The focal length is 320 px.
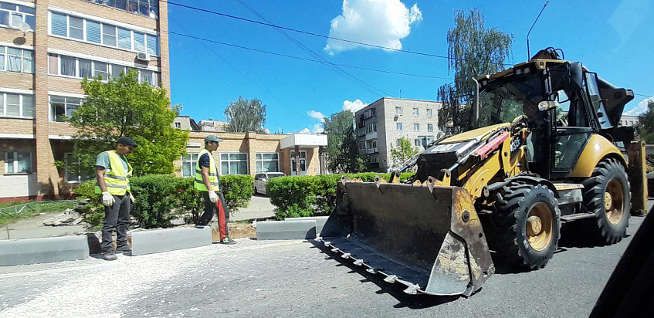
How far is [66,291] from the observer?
12.4ft

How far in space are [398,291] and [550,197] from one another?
2417 mm

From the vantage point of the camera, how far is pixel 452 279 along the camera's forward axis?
3240 millimetres

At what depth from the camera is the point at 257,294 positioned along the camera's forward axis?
11.9 ft

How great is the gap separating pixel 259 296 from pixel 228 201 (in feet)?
13.0

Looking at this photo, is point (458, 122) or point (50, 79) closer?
point (458, 122)

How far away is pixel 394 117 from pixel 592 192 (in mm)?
45959

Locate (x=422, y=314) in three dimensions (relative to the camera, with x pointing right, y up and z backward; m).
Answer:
(0.89, -1.45, -3.02)

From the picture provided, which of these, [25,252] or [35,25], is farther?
[35,25]

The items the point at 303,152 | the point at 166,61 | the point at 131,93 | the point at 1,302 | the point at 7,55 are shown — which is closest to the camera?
the point at 1,302

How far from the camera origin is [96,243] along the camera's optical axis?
18.0 feet

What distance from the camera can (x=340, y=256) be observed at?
4.84 metres

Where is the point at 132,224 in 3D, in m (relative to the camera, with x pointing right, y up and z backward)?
(-4.01, -1.34, -6.68)

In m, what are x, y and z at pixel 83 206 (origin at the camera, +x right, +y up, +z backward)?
(-4.93, -0.96, -6.55)

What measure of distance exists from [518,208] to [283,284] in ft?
9.72

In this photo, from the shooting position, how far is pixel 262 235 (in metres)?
6.34

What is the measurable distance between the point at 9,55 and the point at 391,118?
42.2 m

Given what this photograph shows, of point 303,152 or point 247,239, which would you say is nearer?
point 247,239

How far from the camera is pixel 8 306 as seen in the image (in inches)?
134

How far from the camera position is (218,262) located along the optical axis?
4914mm

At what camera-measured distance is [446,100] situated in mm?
29812

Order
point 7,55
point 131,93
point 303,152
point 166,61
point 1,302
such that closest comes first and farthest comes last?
point 1,302 < point 131,93 < point 7,55 < point 166,61 < point 303,152

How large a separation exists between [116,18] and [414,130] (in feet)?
133
